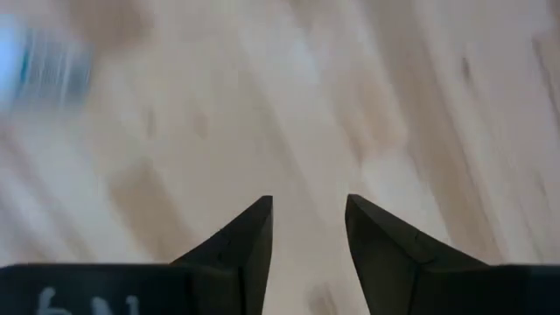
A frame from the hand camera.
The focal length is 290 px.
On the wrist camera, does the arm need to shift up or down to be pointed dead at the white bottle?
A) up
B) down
A)
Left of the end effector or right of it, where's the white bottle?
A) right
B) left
B)
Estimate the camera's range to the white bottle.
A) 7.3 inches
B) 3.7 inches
A)
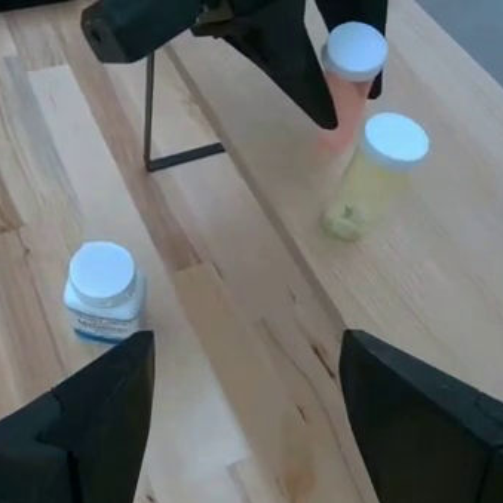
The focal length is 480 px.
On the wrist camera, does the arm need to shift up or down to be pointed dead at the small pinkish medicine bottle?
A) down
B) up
B)
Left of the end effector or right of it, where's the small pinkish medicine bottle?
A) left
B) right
B)
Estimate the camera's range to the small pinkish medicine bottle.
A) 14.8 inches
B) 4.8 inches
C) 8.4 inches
C)
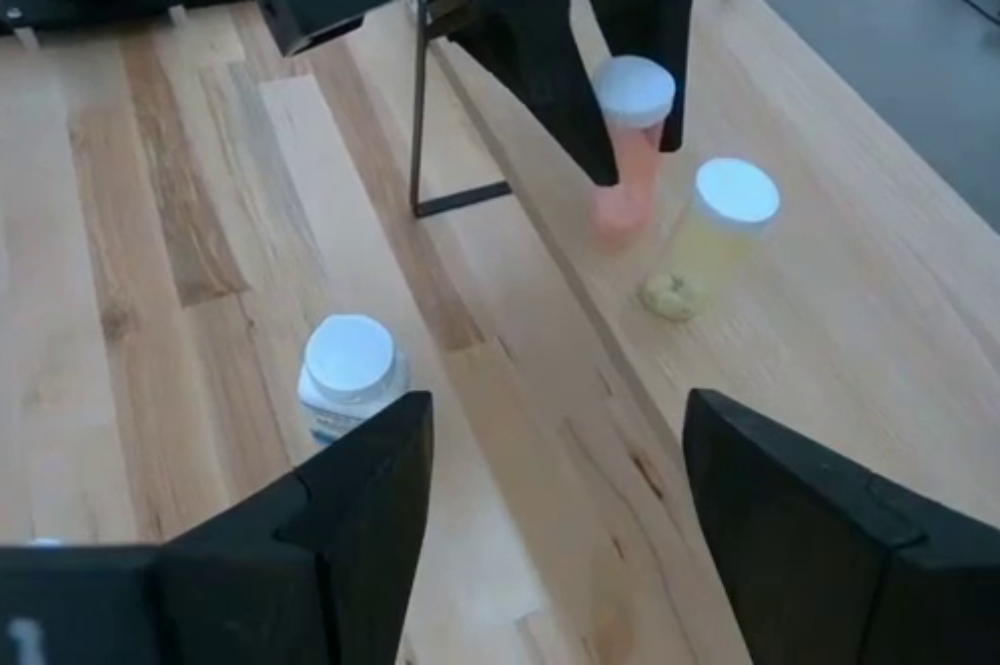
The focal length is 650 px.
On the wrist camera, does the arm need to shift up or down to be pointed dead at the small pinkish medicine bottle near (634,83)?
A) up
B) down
A)
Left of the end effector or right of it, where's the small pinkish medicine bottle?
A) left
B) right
B)
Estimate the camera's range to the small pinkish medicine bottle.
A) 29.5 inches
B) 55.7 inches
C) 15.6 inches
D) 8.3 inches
D)
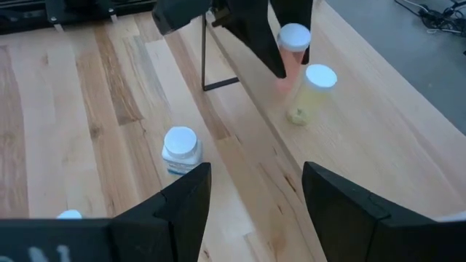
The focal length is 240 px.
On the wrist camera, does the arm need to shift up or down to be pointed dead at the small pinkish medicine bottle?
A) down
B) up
B)
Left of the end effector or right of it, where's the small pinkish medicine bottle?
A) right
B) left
A)
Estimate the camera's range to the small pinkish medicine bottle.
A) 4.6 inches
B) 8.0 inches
B)
